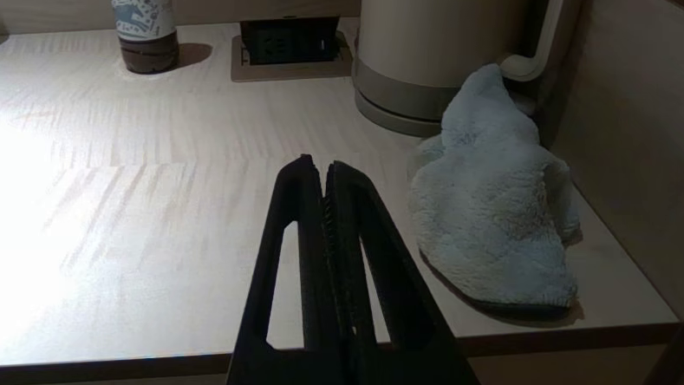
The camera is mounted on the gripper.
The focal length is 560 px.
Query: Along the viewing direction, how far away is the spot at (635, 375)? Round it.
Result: 37 cm
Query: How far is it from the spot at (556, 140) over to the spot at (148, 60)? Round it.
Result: 41 cm
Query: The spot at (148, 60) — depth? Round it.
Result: 59 cm
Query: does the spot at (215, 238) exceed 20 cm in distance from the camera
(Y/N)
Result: Y
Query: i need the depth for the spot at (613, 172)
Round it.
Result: 41 cm
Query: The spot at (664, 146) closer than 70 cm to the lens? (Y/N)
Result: Y
